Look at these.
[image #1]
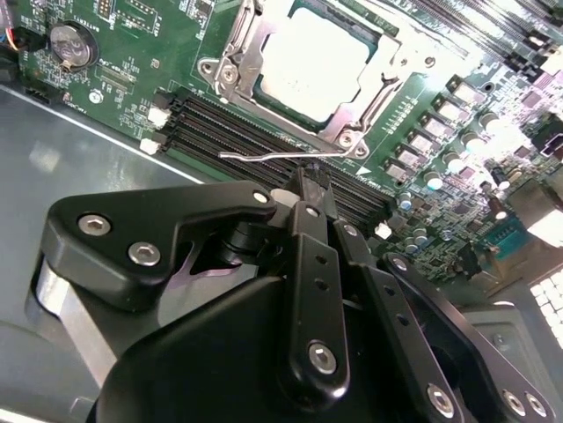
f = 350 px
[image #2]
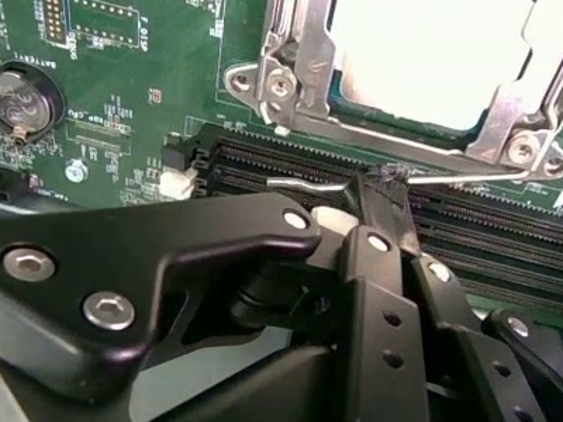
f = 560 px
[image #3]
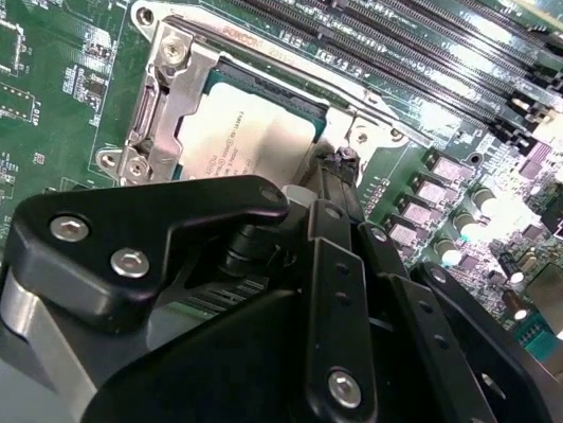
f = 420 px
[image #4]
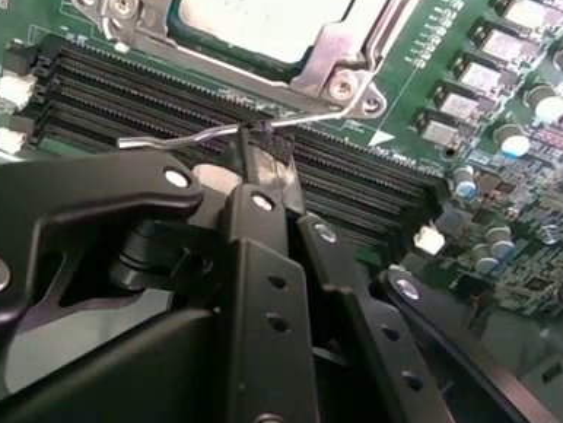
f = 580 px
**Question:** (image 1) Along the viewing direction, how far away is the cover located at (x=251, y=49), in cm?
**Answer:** About 16.4cm.

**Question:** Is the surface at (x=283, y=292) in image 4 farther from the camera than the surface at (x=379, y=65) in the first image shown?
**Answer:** No.

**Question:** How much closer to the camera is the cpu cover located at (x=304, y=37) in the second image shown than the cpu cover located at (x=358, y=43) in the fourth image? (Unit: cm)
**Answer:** 2.2cm.

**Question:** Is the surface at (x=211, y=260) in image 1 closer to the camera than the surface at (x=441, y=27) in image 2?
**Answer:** Yes.

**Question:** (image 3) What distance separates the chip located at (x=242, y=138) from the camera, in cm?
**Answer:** About 14.7cm.

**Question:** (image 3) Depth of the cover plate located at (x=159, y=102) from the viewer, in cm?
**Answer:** About 14.5cm.

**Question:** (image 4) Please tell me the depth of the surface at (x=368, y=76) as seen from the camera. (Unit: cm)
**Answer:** About 17.5cm.

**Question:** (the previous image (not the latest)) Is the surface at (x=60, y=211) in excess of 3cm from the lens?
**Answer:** Yes.

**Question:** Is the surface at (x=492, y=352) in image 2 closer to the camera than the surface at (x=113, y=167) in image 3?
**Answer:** Yes.

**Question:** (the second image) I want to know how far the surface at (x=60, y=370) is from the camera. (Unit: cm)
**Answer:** About 7.0cm.

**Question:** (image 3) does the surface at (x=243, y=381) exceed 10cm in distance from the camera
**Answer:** No.

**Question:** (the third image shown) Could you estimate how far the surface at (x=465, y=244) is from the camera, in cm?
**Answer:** About 17.3cm.

